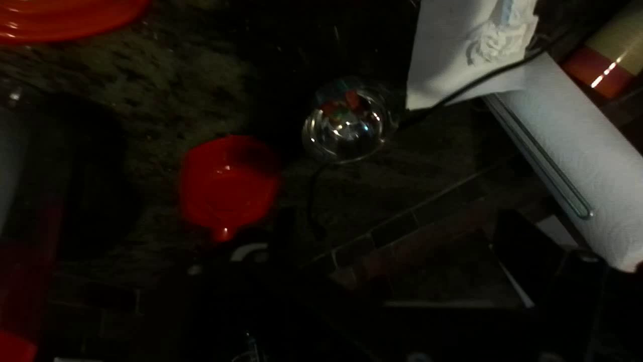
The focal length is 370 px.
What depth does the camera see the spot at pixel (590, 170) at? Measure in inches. 14.5 in
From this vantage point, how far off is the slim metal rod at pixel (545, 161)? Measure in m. 0.395 m
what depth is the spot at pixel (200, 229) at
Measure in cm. 61.7 cm
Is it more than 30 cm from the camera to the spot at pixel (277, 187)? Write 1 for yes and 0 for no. 1
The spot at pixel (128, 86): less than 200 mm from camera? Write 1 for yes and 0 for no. 0
